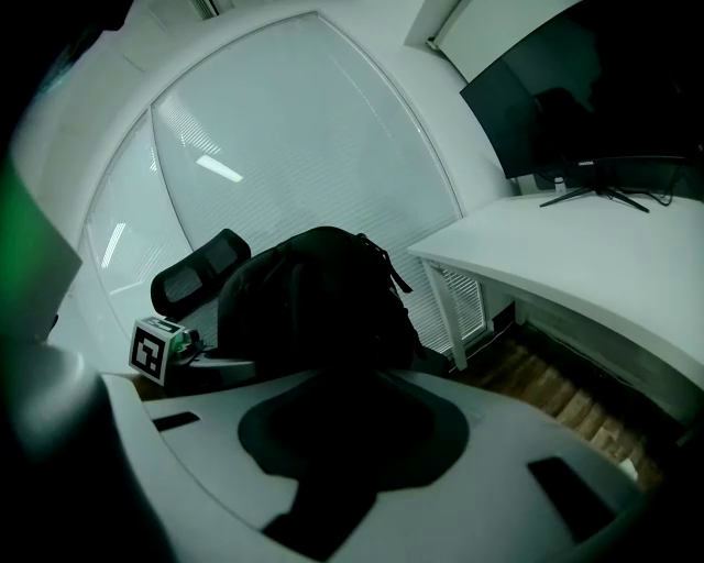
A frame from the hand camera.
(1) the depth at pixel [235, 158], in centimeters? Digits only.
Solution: 53.2
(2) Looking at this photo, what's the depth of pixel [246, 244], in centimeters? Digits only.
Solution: 46.8
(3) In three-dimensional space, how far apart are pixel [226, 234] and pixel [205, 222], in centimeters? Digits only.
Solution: 29.8
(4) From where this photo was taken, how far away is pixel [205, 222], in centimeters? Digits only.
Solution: 58.1
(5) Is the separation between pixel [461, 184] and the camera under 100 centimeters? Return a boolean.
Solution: True
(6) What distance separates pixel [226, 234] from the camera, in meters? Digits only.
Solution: 0.461
